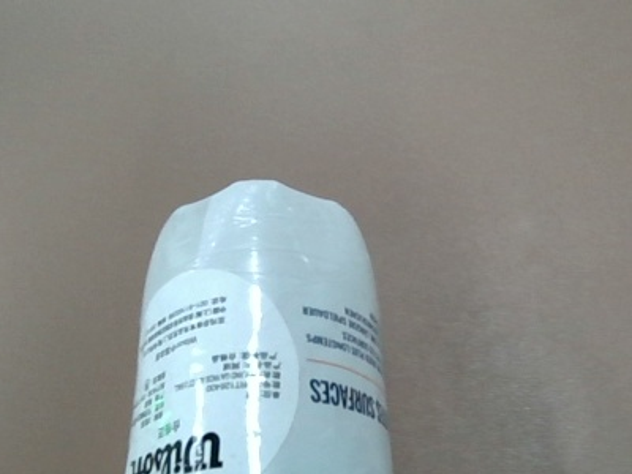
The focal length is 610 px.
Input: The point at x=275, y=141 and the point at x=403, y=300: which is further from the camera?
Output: the point at x=275, y=141
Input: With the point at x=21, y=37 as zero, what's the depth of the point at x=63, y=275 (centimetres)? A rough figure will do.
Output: -11 centimeters
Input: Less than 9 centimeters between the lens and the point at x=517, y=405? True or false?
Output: false
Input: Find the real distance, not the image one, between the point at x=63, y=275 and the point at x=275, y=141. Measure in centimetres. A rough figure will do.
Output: 11 centimeters
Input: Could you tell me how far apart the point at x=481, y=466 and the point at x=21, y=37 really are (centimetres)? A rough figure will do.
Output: 36 centimeters
